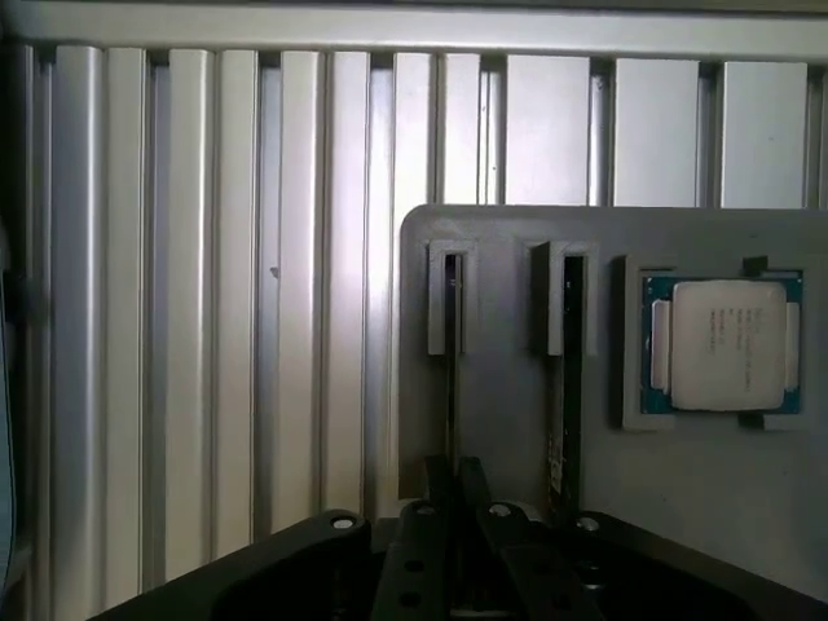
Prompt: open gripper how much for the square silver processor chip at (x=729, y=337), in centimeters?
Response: Edge to edge, the square silver processor chip at (x=729, y=337) spans 3.7 centimeters.

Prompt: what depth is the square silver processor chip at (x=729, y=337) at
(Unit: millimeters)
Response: The camera is separated from the square silver processor chip at (x=729, y=337) by 161 millimeters.

